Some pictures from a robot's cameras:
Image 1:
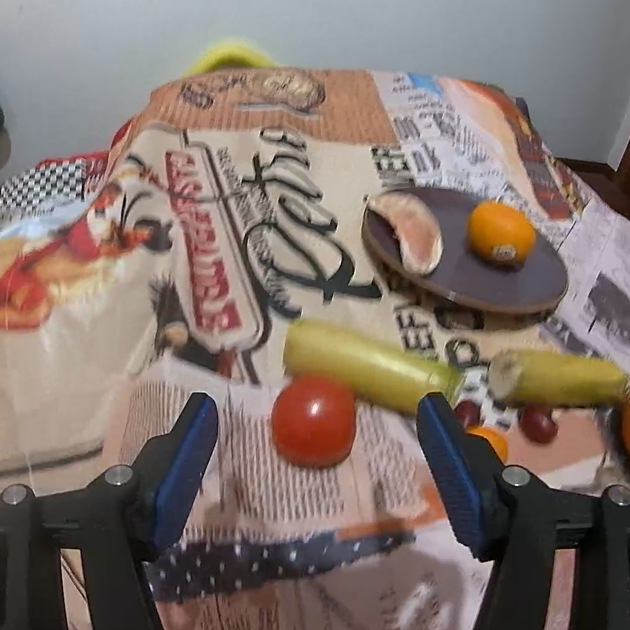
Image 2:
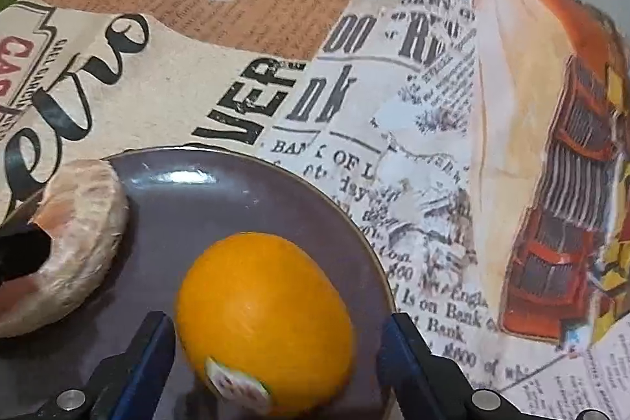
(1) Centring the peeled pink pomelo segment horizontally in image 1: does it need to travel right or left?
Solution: left
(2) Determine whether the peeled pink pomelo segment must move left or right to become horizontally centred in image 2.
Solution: right
